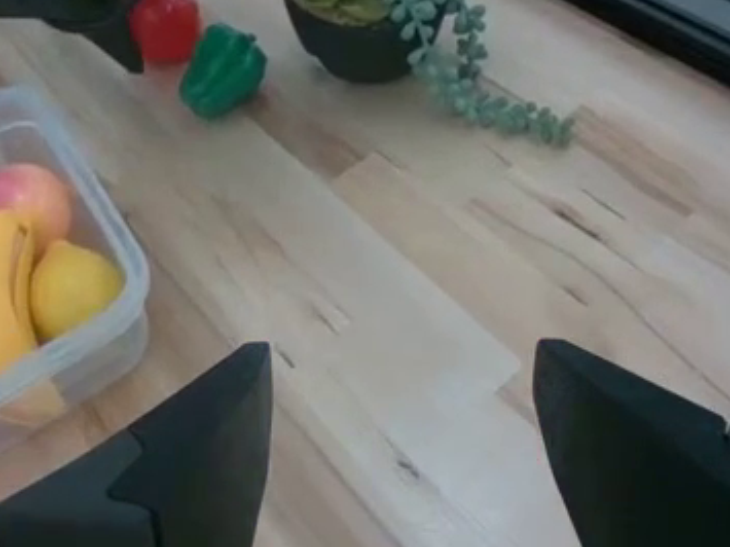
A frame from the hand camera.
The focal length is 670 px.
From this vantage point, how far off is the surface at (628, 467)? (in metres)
roughly 0.079 metres
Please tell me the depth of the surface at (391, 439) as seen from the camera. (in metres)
roughly 0.294 metres
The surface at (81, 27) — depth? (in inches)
roughly 14.2 inches
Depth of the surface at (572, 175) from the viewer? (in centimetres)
roughly 37.1 centimetres
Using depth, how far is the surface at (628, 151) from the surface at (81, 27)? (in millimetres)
roughly 315 millimetres
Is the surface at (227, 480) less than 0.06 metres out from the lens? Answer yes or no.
no
